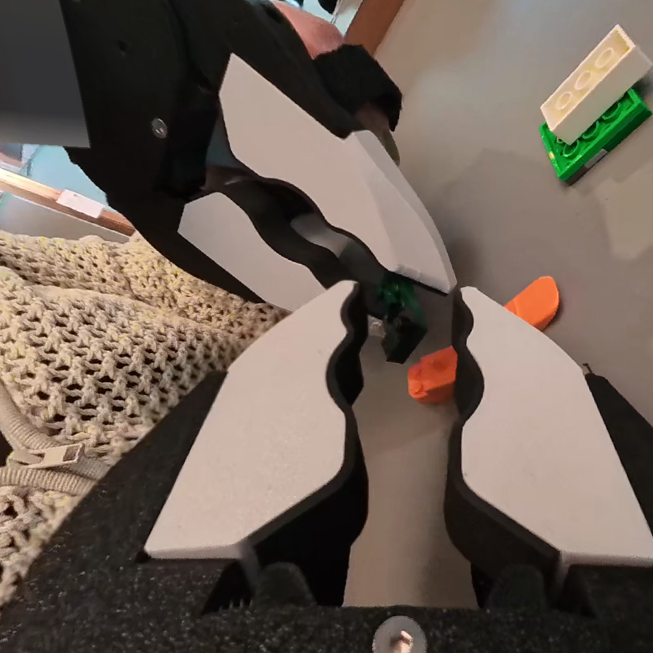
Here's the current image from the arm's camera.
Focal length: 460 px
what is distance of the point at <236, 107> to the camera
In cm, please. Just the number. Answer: 14.4
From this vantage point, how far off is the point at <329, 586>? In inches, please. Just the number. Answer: 7.9
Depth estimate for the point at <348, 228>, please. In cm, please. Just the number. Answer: 14.2
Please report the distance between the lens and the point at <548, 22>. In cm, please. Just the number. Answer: 19.2
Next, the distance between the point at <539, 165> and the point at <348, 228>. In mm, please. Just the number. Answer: 86
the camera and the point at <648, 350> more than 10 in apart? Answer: No.
